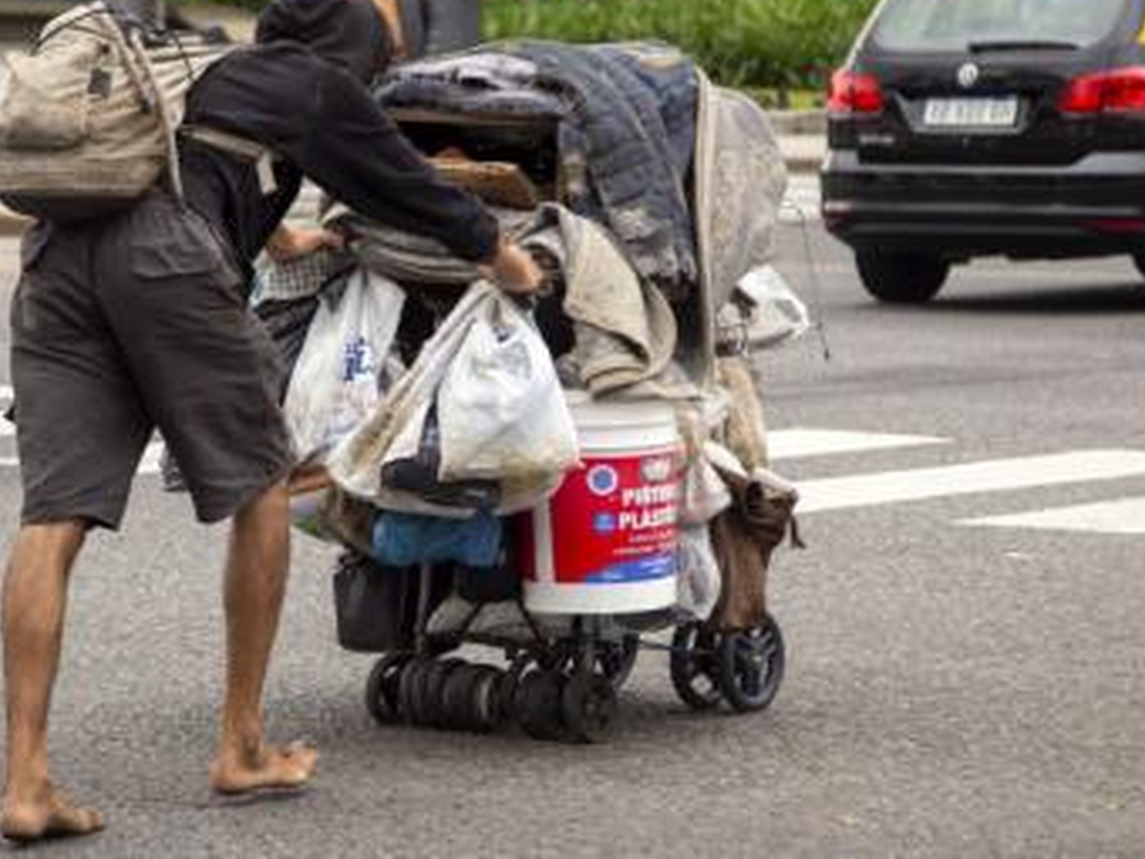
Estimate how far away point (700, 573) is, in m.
8.172
